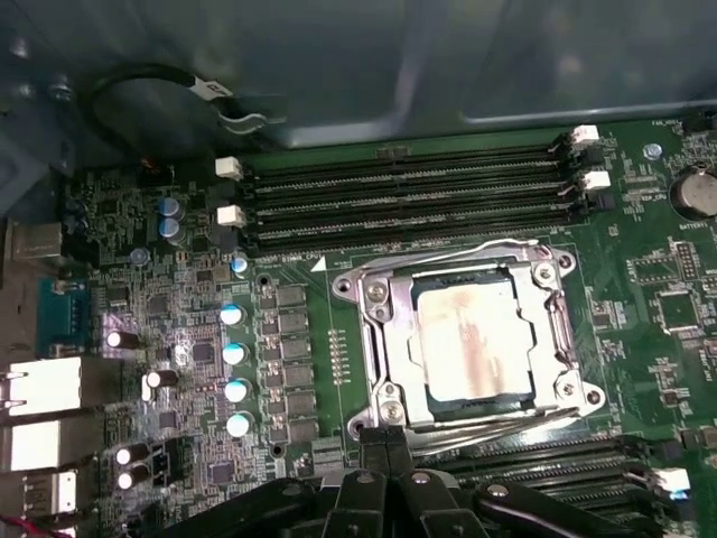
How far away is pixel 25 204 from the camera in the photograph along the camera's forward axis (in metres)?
0.161

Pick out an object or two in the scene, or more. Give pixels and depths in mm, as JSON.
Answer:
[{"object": "cpu cover", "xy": [381, 337], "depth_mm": 174}]

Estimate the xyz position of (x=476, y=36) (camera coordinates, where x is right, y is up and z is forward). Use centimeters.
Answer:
(3.9, 7.6, 14.2)

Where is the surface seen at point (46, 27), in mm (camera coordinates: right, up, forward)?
(-83, 66, 117)

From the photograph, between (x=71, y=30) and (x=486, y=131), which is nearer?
(x=71, y=30)

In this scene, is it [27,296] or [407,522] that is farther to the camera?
[27,296]

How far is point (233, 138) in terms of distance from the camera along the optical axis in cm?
18.2

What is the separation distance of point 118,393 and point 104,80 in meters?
0.112

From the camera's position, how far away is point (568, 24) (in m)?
0.141

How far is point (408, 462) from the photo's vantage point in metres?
0.126

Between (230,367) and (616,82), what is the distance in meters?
0.191

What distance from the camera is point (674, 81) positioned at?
180 mm

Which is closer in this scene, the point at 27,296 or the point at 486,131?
the point at 27,296

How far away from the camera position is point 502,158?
7.61 inches

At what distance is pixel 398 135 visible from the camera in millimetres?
196

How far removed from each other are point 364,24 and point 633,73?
0.112m

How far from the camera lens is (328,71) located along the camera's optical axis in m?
0.153

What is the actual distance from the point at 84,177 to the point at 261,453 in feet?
0.449
